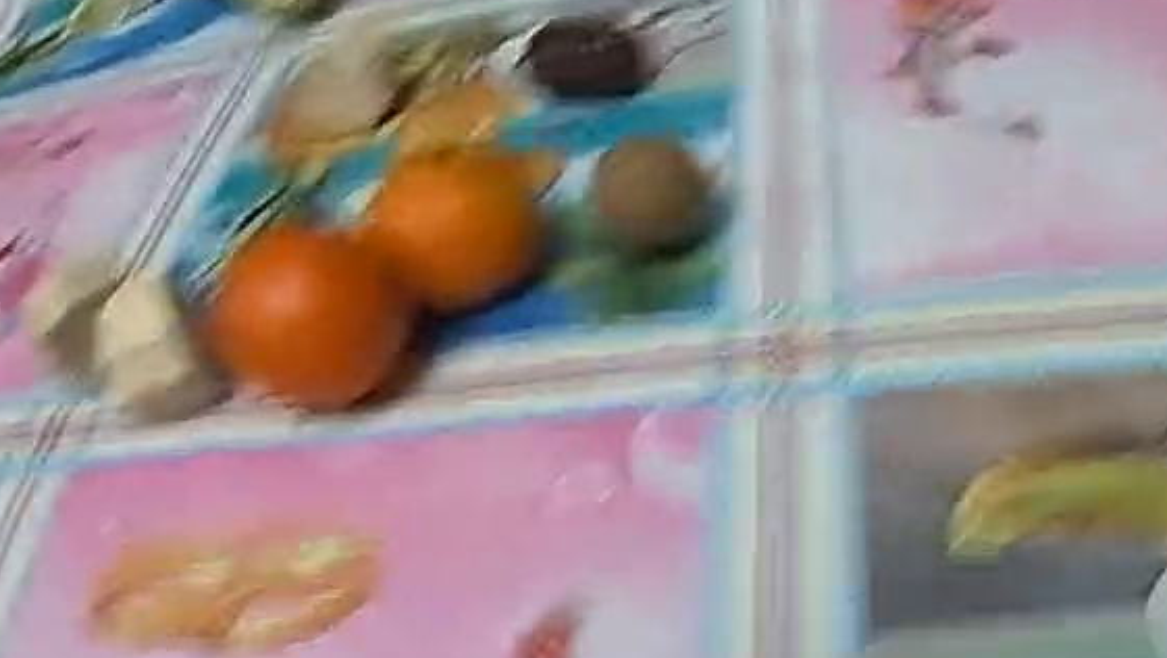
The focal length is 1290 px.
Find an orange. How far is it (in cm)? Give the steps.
Position in the image: (313, 321)
Endpoints: (277, 396), (345, 236)
Apparent size = √((345 − 277)² + (396 − 236)²) = 174 px
Real size ≈ 2.8 cm
Distance from the camera = focal length × real size ÷ apparent size = 1290 × 2.8 ÷ 174 = 20.8 cm
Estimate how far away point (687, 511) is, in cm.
18.4
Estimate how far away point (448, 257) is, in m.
0.213
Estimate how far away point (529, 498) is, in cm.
19.2
